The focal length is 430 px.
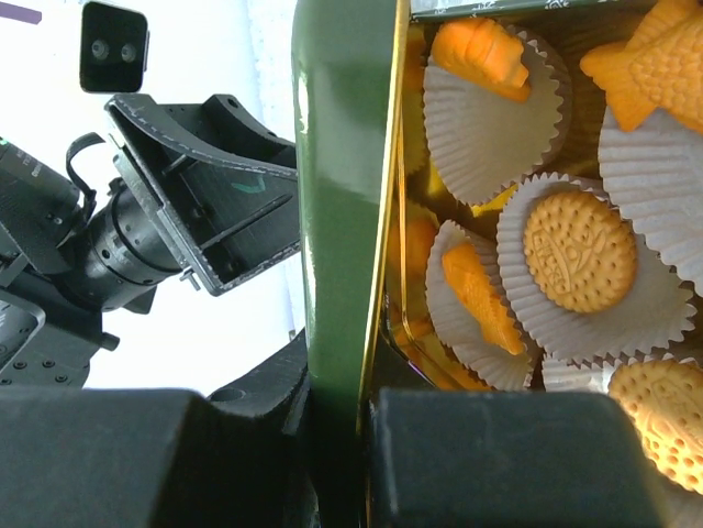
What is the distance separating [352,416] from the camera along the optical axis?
0.277ft

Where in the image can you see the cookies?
[579,251]

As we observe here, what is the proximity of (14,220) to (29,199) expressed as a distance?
1.3 centimetres

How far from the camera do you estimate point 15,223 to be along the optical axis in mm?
224

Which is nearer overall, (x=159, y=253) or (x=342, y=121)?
(x=342, y=121)

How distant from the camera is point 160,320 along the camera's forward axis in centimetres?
64.3

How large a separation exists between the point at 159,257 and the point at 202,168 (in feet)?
0.227

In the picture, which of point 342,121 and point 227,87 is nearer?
point 342,121

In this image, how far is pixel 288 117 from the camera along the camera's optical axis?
18.99 inches

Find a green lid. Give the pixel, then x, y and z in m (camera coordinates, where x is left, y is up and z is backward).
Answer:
(335, 198), at (0.004, 0.010, -0.071)

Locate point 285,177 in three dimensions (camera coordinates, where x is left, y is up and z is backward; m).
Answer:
(0.034, 0.038, -0.195)

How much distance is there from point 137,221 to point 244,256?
0.070 metres

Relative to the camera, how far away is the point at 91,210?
0.254 metres

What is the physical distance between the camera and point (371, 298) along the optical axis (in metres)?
0.077

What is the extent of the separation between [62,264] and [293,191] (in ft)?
0.504

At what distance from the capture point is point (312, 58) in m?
0.064

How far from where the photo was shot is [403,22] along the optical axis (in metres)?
0.062

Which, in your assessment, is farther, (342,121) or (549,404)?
(342,121)

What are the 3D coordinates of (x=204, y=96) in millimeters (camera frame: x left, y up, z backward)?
(196, 209, -542)
